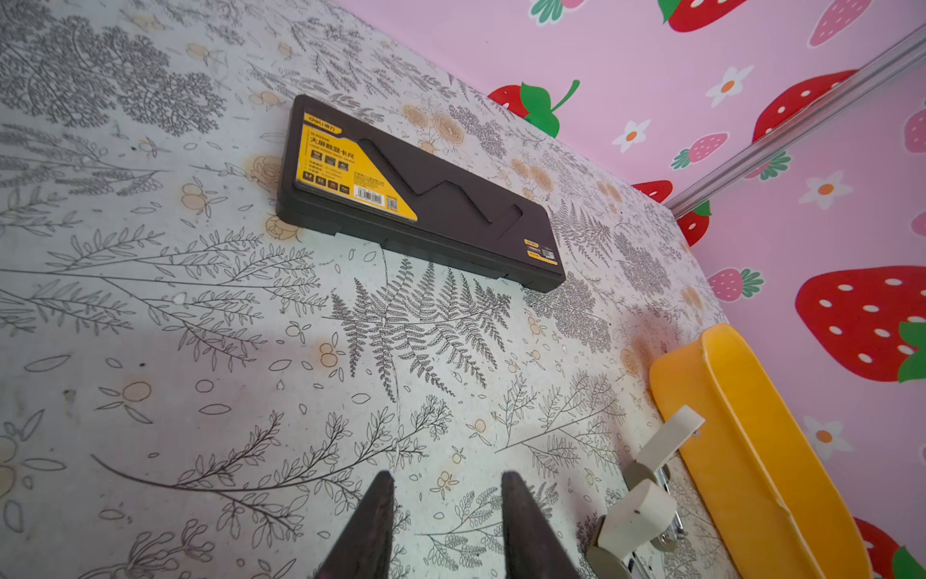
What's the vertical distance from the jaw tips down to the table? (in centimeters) 9.2
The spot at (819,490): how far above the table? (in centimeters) 5.7
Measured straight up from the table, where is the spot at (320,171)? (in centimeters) 2.7
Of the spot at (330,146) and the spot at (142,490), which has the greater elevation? spot at (330,146)
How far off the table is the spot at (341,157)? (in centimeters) 2.6
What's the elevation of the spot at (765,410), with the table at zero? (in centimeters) 5.0
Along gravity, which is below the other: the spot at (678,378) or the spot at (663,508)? spot at (678,378)
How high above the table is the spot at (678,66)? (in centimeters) 15.4
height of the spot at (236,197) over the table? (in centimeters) 0.0
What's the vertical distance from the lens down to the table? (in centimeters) 18.3
